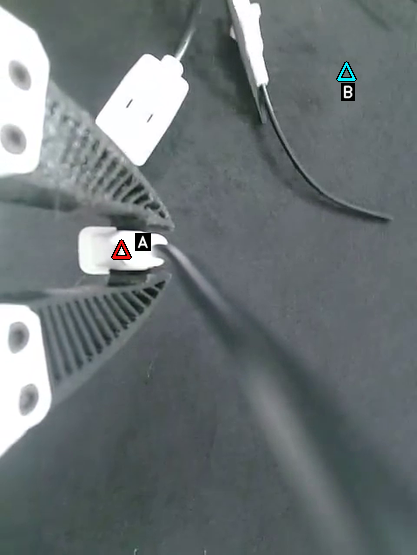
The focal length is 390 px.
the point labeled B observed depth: 0.252 m
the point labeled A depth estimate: 0.119 m
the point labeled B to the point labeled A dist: 0.212 m
